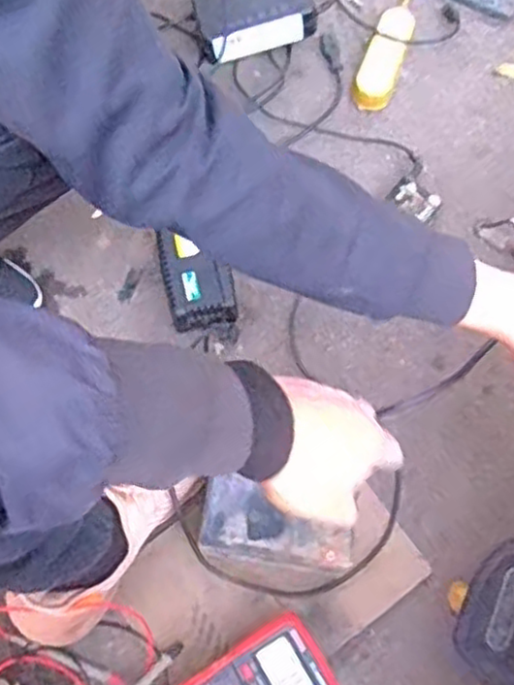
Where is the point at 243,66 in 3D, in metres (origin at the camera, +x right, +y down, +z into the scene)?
(-0.019, -0.403, 1.018)

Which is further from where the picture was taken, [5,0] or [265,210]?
[265,210]

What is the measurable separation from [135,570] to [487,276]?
48.9cm

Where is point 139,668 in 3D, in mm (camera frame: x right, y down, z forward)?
(-122, 332, 755)

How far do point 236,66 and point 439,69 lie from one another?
29.7 centimetres

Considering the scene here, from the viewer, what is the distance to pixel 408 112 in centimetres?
100.2

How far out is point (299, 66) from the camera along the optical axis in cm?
101.7

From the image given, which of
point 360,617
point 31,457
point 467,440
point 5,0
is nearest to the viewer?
point 31,457

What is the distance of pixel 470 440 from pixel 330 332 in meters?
0.207

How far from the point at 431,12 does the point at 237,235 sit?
30.61 inches

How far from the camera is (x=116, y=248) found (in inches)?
36.26

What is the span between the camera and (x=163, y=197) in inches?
17.49

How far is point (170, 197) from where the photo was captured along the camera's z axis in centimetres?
44.4

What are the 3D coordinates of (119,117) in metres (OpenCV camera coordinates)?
(-0.081, -0.132, 0.409)

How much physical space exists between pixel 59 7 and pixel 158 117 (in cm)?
8.1

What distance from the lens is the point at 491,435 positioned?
86.4 centimetres

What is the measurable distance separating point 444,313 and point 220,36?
0.642 m

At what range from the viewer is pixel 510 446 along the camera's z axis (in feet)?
2.818

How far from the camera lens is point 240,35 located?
3.236 feet

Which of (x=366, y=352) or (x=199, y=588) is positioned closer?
(x=199, y=588)

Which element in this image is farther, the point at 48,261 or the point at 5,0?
the point at 48,261

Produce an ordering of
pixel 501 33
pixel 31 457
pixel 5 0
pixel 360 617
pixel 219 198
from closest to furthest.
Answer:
pixel 31 457
pixel 5 0
pixel 219 198
pixel 360 617
pixel 501 33

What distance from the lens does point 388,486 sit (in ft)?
2.691
